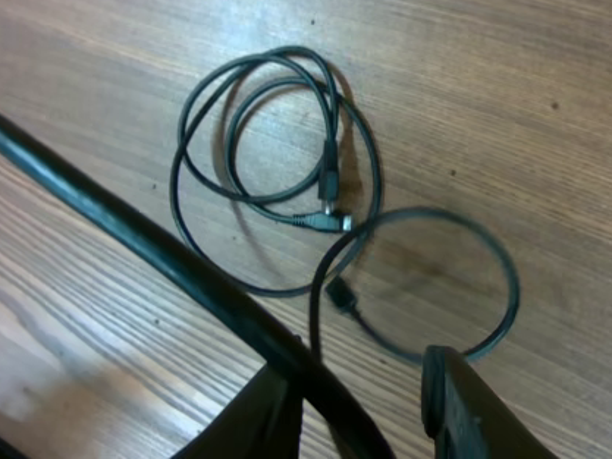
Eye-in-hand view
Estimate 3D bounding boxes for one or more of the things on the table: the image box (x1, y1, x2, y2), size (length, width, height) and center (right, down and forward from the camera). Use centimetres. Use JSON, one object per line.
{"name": "black USB cable", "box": [169, 47, 383, 261], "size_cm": [17.8, 14.8, 2.0], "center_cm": [-3.5, -6.4, 36.0]}

